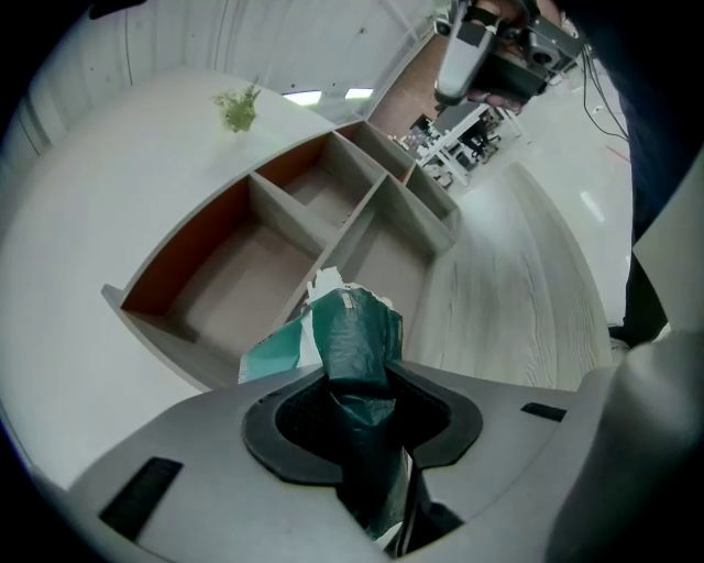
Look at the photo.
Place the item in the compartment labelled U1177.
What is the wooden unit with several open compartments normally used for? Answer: It is normally used for storing or displaying things.
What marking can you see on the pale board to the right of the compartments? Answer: It has a streaky wood-grain pattern.
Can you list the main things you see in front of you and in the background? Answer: A crumpled green package, shelving, a green plant, desks and ceiling lights.
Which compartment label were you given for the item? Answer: U1177
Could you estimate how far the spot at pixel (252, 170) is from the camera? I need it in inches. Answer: approximately 9.7in
